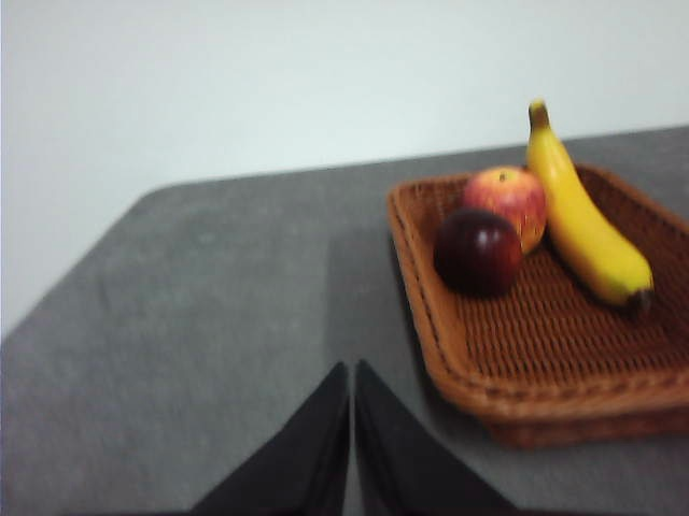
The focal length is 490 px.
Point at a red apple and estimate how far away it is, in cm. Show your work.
Pixel: (508, 200)
Edge pixels: (478, 173), (544, 227)
Span in pixels = √((544 - 478)² + (227 - 173)²) = 85 px
Actual span ≈ 6.8 cm
Depth = focal length × actual span / span in pixels = 490 × 6.8 / 85 = 39.2 cm
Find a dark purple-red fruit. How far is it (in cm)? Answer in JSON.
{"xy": [479, 253], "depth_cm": 34.0}
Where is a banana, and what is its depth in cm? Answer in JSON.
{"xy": [581, 215], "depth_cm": 37.9}
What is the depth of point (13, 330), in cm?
41.5
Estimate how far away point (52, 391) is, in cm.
33.9
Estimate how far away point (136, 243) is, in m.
0.555
